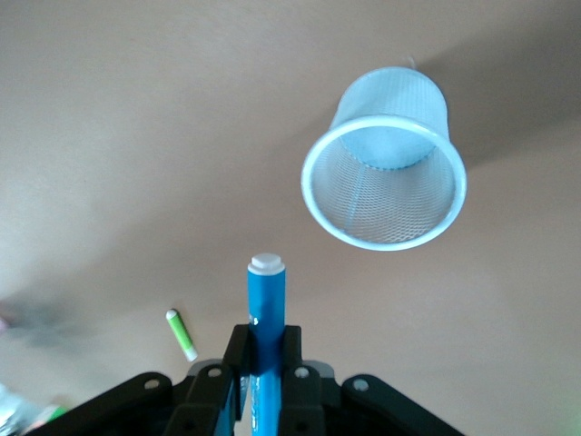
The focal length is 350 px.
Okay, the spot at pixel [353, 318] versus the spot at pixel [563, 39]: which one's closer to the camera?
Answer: spot at pixel [563, 39]
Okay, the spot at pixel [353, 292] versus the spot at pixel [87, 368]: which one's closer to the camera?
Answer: spot at pixel [353, 292]
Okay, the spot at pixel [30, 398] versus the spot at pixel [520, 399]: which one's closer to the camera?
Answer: spot at pixel [520, 399]
